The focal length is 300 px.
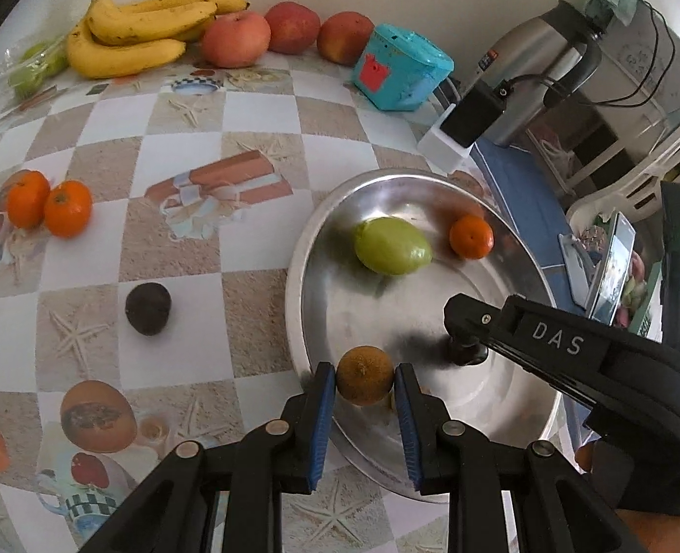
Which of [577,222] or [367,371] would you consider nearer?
[367,371]

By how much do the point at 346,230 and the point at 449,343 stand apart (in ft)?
0.347

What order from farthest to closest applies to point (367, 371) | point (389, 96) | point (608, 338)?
point (389, 96) → point (367, 371) → point (608, 338)

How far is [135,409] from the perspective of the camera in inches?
4.76

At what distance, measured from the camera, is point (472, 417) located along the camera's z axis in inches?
7.31

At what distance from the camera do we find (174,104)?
203 millimetres

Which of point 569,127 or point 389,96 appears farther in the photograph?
point 569,127

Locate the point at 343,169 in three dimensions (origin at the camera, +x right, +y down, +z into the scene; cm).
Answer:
(0.2, -8.7, 23.4)

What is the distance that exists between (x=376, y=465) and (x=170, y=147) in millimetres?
248

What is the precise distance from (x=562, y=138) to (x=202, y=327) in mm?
936

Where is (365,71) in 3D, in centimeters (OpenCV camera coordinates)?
(2.4, -22.9, 27.7)

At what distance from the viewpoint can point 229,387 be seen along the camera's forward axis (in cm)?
14.5

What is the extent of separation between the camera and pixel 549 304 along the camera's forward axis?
222mm

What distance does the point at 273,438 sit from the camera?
7.1cm

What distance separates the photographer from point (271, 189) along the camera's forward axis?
203mm

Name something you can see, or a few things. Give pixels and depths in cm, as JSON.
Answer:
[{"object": "teal box", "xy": [400, 68], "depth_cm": 24.6}, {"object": "steel bowl", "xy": [308, 261], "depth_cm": 15.6}, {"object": "small brown fruit", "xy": [365, 374], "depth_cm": 11.5}, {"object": "kettle", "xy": [542, 66], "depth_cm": 26.5}, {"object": "dark fruit", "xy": [148, 308], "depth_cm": 12.7}]

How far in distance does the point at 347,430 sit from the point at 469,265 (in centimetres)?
17.6

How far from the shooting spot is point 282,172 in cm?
21.2
